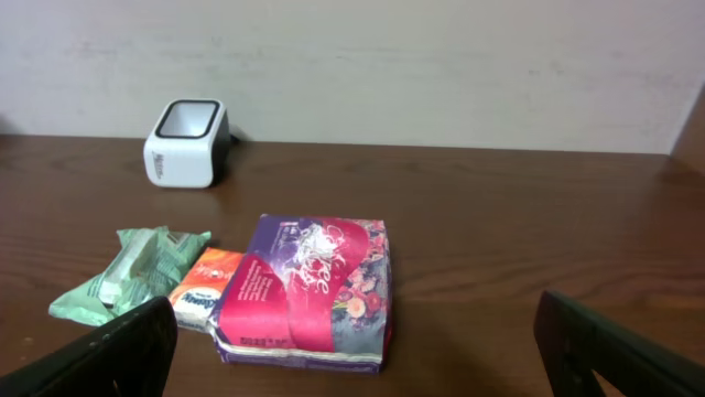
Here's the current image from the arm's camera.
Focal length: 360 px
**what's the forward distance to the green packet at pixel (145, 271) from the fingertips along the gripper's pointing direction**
~16.2 centimeters.

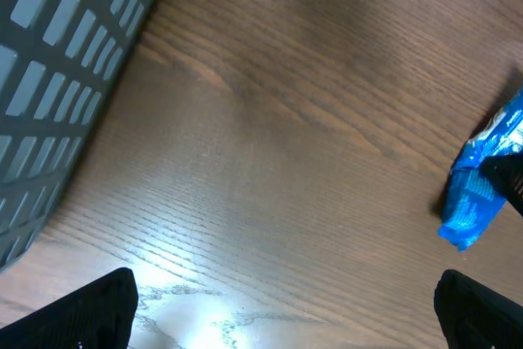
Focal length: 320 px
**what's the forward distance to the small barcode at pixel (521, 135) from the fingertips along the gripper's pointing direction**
~22.2 centimeters.

